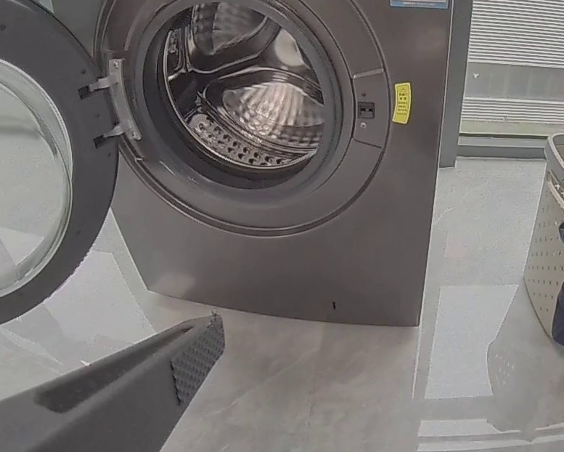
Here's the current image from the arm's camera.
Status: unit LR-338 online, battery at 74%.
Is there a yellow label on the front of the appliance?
Yes, there is.
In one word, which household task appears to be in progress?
Laundry
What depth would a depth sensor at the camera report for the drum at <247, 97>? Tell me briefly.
Close to 83.1 cm.
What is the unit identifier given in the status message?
LR-338
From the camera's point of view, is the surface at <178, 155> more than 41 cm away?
Yes.
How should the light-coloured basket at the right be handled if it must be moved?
Grip it firmly by its rim and keep it upright so that its contents do not spill.
